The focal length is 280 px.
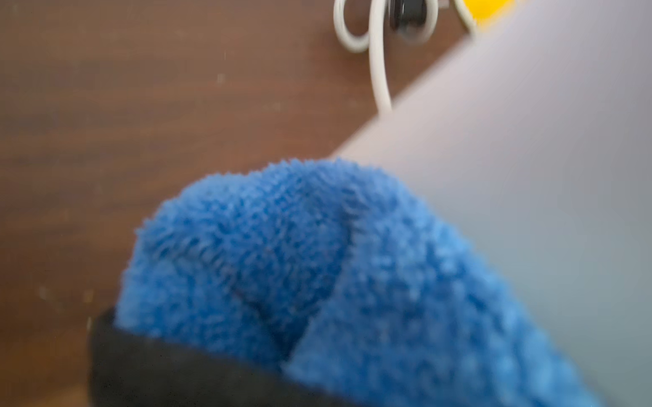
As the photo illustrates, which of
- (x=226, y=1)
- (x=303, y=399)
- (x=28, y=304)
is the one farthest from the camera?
(x=226, y=1)

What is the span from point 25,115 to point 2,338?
94 mm

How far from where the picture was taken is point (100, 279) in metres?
0.123

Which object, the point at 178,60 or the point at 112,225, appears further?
the point at 178,60

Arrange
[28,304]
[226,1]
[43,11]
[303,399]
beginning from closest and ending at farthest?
[303,399] → [28,304] → [43,11] → [226,1]

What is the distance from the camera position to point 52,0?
0.459 feet

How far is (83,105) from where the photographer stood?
0.136m

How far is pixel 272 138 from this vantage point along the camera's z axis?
17.9cm

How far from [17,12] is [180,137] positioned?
0.313ft

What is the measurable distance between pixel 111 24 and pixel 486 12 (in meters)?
0.329

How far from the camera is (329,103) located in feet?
0.674

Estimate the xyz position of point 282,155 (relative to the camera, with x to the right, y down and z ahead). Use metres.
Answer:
(-0.029, -0.028, 0.180)

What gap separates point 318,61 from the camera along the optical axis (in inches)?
8.28

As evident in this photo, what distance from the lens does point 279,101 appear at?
0.188m

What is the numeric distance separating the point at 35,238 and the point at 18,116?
5.6cm

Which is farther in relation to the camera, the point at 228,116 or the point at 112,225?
the point at 228,116

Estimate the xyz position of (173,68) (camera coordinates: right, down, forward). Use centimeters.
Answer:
(-9.1, -7.5, 16.1)

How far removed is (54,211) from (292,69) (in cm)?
15.8

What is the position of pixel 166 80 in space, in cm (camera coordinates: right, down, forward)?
(-9.3, -6.7, 15.8)

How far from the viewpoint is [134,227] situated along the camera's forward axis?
0.134 metres

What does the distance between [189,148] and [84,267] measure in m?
0.074

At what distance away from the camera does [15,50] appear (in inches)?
5.02

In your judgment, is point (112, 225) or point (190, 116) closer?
point (112, 225)
